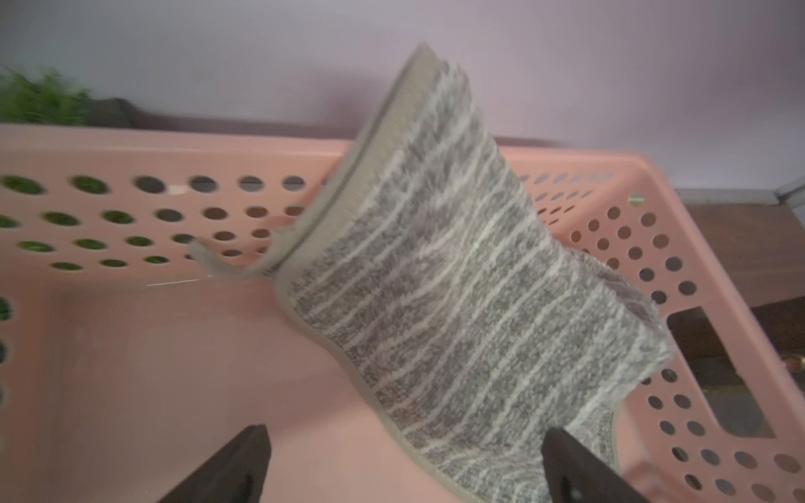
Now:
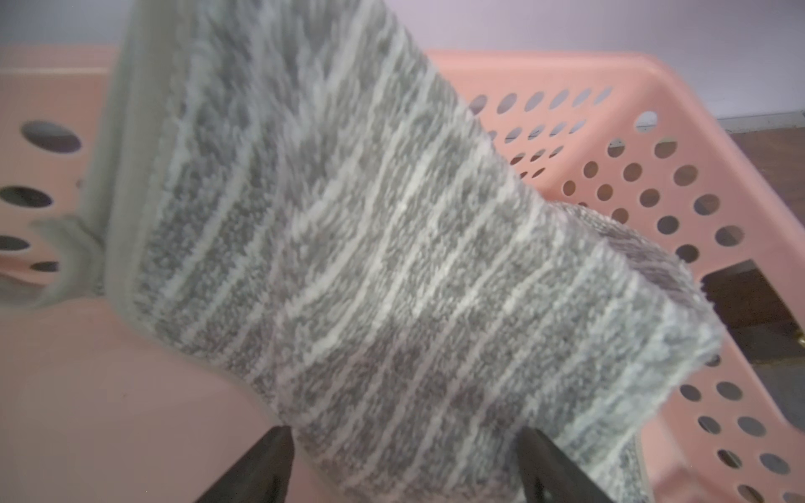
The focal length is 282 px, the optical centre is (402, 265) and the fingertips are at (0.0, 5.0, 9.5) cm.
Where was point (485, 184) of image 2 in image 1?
[531, 238]
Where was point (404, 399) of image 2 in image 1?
[460, 376]
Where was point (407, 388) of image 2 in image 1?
[462, 369]
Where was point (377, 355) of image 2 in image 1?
[446, 341]
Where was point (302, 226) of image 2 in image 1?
[427, 252]
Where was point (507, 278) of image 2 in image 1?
[539, 300]
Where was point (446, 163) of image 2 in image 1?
[508, 222]
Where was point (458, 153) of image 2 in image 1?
[516, 217]
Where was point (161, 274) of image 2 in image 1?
[322, 268]
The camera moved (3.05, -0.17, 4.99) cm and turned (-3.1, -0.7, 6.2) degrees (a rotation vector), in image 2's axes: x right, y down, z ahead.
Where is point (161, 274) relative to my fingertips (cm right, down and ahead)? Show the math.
Match in image 1: (322, 268)
Lens distortion: small
Without the rotation = (322, 268) rotated by (3.1, 0.7, -6.2) degrees = (326, 261)
Shift in x = 326 - 161 = 165 px
Pixels from centre = 326 - 402 = -76 px
Depth = (focal length × move right - pixels from centre × move ahead) / shift = (282 × 3.05 - (-76) × 4.99) / 165 = (860.1 - (-379.24)) / 165 = 1239.34 / 165 = 7.5 cm
Right of the camera = (x - centre x) × depth / focal length = (161 - 402) × 7.5 / 282 = -6.4 cm
Down from the camera = (y - centre y) × depth / focal length = (274 - 265) × 7.5 / 282 = 0.2 cm
Offset = (right, down, depth) - fingertips = (-6.4, 0.2, 7.5) - (0.0, 5.0, 9.5) = (-6.4, -4.8, -2.0) cm
Between the fingers? no
